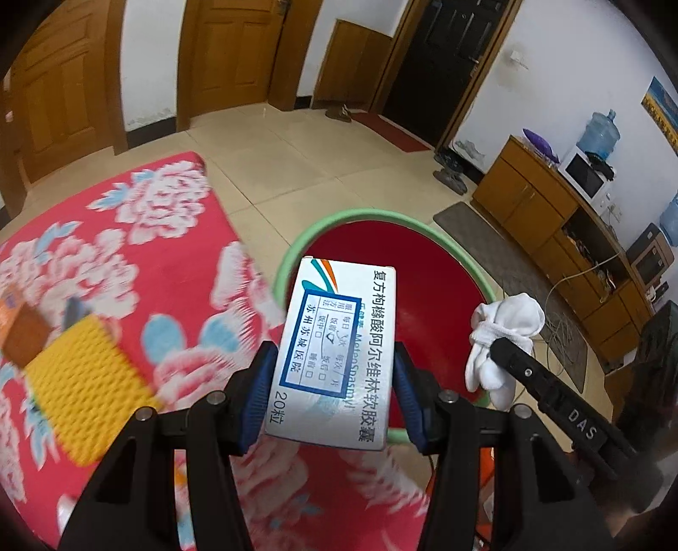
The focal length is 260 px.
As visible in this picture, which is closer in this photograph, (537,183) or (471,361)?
(471,361)

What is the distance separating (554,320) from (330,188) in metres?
1.493

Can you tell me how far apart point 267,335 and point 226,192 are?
1071mm

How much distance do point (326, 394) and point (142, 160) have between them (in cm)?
162.6

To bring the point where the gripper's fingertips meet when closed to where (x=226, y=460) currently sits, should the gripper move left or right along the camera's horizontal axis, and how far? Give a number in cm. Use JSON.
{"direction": "left", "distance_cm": 2.9}

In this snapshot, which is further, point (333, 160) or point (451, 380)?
point (333, 160)

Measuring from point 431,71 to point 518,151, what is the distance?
1323 mm

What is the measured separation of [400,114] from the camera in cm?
220.7

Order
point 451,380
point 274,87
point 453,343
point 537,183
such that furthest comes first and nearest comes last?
point 274,87 → point 537,183 → point 453,343 → point 451,380

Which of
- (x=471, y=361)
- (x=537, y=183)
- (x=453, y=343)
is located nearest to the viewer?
(x=471, y=361)

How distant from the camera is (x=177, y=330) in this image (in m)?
0.154

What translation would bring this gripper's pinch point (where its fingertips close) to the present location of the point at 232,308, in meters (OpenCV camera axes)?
(-0.074, -0.015, 0.046)

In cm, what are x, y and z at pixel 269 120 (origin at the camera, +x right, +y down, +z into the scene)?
(-48.2, -115.8, 159.2)

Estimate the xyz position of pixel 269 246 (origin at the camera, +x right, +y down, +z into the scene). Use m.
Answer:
(-0.241, -0.122, 0.926)

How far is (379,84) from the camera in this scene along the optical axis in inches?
79.74

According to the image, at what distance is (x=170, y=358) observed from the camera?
0.142 meters

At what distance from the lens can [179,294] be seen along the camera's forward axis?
0.558 feet

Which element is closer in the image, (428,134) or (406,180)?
(406,180)

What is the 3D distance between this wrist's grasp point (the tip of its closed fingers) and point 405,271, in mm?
244

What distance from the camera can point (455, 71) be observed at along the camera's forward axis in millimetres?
1558

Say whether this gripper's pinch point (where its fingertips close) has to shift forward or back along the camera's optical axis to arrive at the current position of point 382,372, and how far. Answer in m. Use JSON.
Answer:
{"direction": "back", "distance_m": 0.033}

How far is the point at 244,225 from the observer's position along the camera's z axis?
95.9 centimetres

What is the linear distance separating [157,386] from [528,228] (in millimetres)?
1788

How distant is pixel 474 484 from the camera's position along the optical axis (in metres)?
0.039

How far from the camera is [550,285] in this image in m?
1.307

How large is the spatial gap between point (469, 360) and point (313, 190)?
3.776 ft

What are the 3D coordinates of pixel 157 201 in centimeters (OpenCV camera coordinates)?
(-18.6, -8.3, 21.6)
